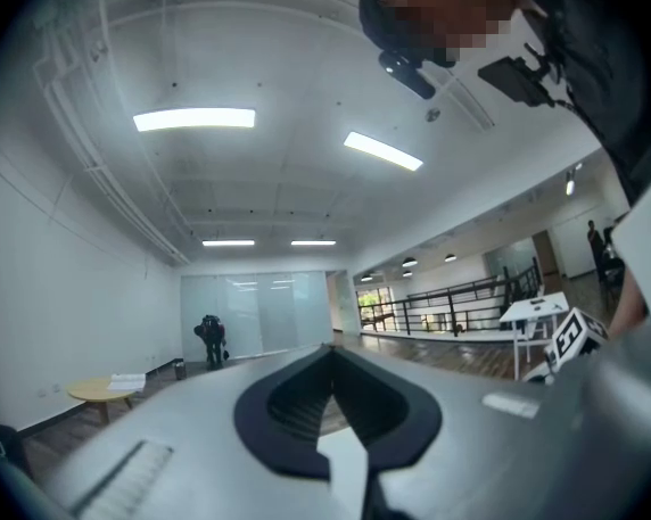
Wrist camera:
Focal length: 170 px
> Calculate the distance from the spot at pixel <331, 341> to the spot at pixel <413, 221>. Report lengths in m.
Just about 3.84m.
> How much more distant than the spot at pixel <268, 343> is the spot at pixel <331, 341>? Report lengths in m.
About 0.61m.
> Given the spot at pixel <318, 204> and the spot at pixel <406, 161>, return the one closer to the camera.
The spot at pixel <406, 161> is in front.
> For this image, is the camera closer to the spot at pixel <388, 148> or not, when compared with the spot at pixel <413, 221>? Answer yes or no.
yes
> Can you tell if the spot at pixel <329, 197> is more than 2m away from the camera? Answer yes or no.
yes
